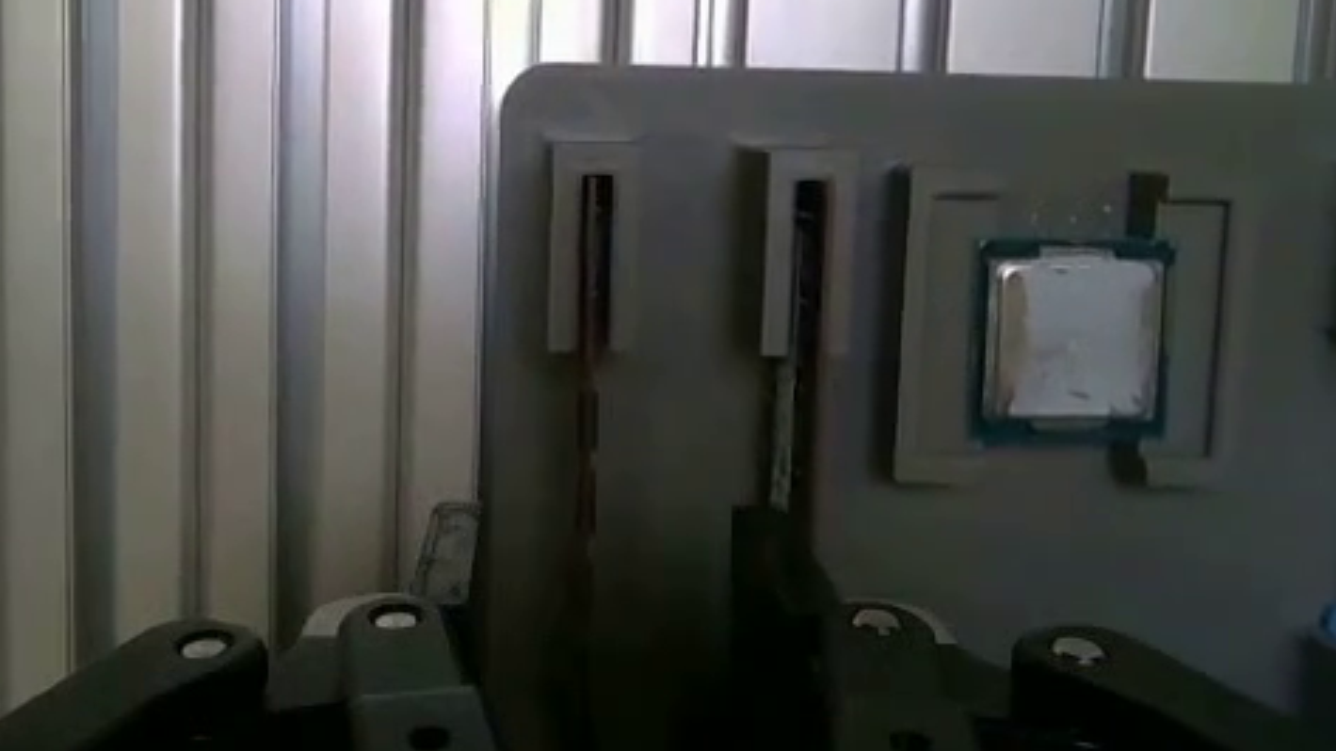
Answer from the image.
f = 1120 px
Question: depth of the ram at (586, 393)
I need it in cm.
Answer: 20.8 centimetres

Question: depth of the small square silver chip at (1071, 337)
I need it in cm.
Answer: 19.9 centimetres

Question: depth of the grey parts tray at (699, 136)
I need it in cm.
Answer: 20.6 centimetres

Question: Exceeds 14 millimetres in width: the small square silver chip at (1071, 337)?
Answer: yep

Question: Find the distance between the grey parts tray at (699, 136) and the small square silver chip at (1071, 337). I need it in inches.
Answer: 3.0 inches

